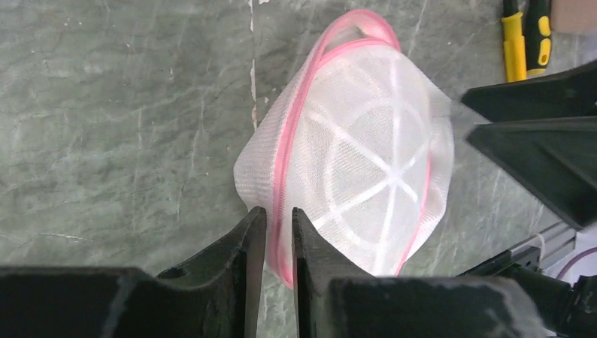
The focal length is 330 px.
Operator: Could you estimate how far the point at 381,259 is from the camera? I need it in cm. Leave out the unit.
Robot: 20.1
Operator: Is the point at 465,209 less than 80 centimeters from the camera?
Robot: Yep.
Operator: what depth is the point at 218,104 at
I need it in cm. Leave out the unit.
Robot: 18.8
Operator: For this image, determine the depth of the point at 559,80. I need it in cm. Leave out the unit.
Robot: 23.9
Operator: Distance of the point at 550,241 from the lens? I need it in cm. Leave out the unit.
Robot: 54.0
Operator: What's the z-distance of the point at 29,94 from the camera? I need it in cm. Leave out the unit.
Robot: 13.8
Operator: Estimate depth: the point at 5,185. I need it in cm. Leave out the unit.
Robot: 13.7
Operator: Now find how far the point at 218,104 is from the point at 29,94. I need it in cm. Leave out the unit.
Robot: 8.7
